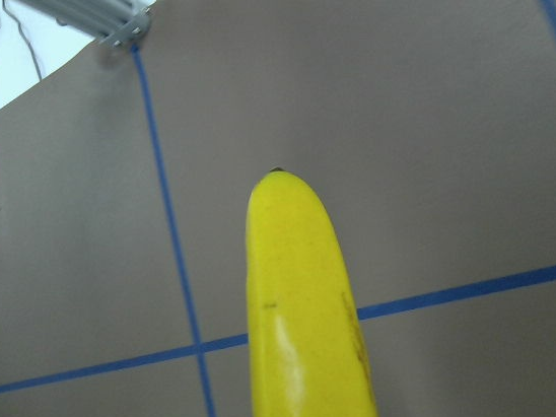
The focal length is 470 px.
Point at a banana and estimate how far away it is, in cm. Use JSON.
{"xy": [310, 370], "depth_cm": 11.6}
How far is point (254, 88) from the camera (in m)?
0.470
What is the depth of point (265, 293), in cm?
13.2
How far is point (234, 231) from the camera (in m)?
0.465
